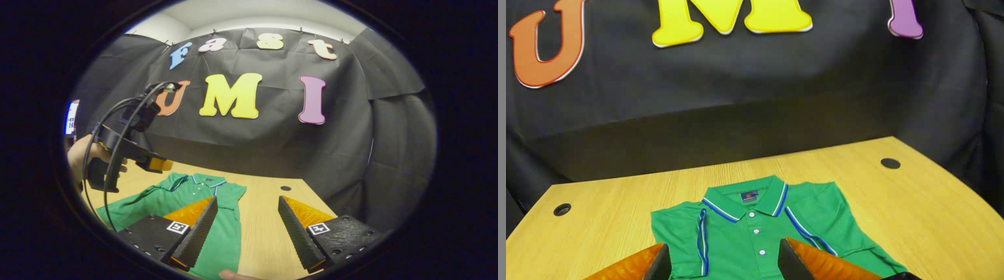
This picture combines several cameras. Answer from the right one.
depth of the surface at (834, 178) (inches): 19
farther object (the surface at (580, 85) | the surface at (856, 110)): surface at (856, 110)
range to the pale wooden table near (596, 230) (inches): 12
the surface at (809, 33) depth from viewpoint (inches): 16
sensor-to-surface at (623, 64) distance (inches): 14
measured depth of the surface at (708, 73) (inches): 16
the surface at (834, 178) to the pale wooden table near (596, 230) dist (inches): 22
